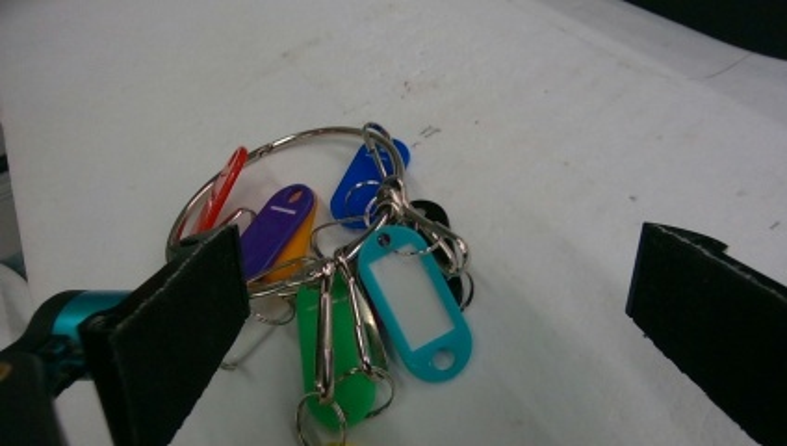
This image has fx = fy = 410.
Question: How long is the teal key tag from one end to the other, in cm? Just the number.
Answer: 4.7

Question: For a 5 cm opening, is the teal key tag narrow enough?
Answer: Yes.

Question: What's the distance to the teal key tag from the camera position, in cm? Just the number.
Answer: 12.0

